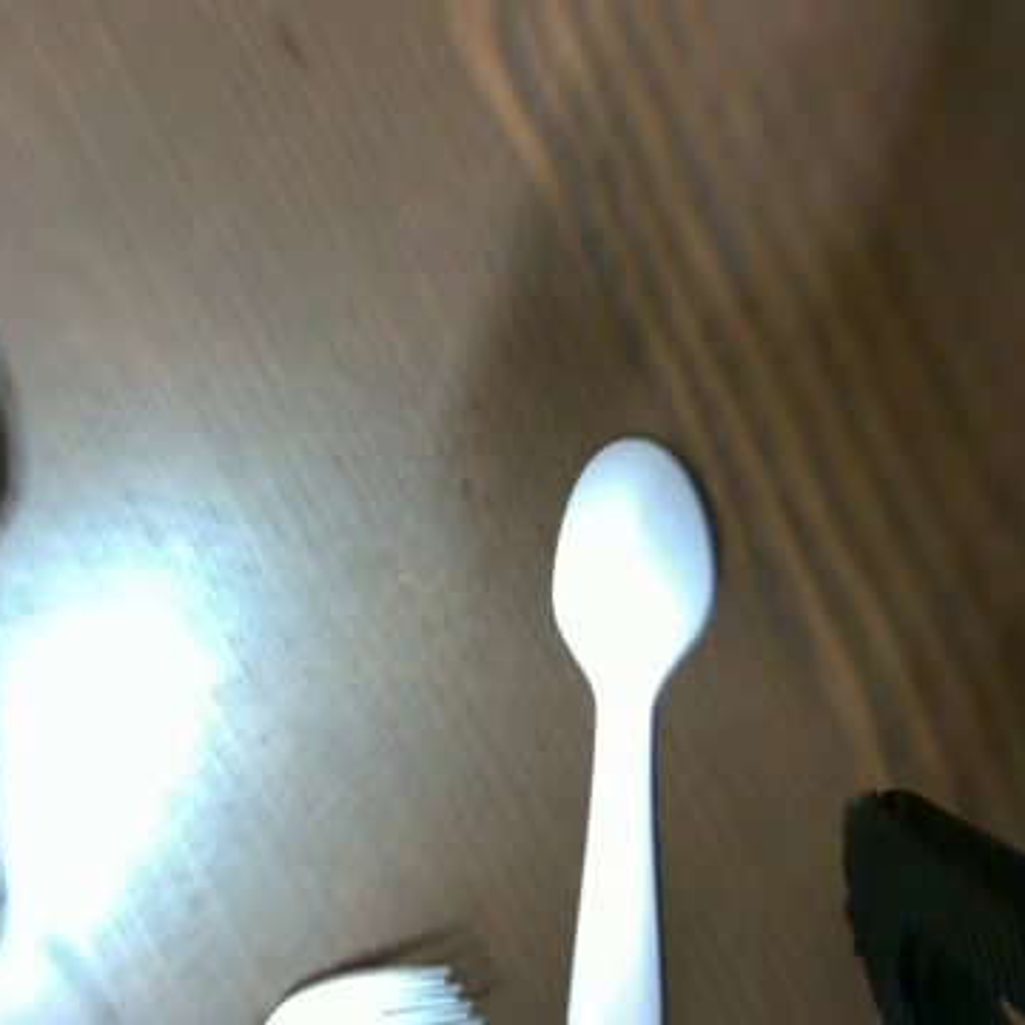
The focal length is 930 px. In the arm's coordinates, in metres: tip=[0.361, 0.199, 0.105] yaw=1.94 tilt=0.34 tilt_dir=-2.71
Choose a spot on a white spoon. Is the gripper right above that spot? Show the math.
White spoon: at (636, 545)
Going straight down, the gripper lands at: (411, 605)
Offset right in the image ≈ 0.048 m
Offset up in the image ≈ 0.016 m
Image right, in the arm's axes = (cos(yaw), sin(yaw)) = (cos(1.94), sin(1.94)) = (-0.361, 0.933)
Image up, in the arm's axes = (-sin(yaw), cos(yaw)) = (-0.933, -0.361)
Move = offset right × image right + offset up × image up = 0.048 × (-0.361, 0.933) + 0.016 × (-0.933, -0.361) = (-0.032, 0.039) m
Goal = tip + move = (0.361, 0.199) + (-0.032, 0.039) = (0.329, 0.238) m
Distance to move = √((-0.032)² + 0.039²) = 0.050 m
Lined up (within 0.02 m)? 0.050 ≥ 0.02, so no
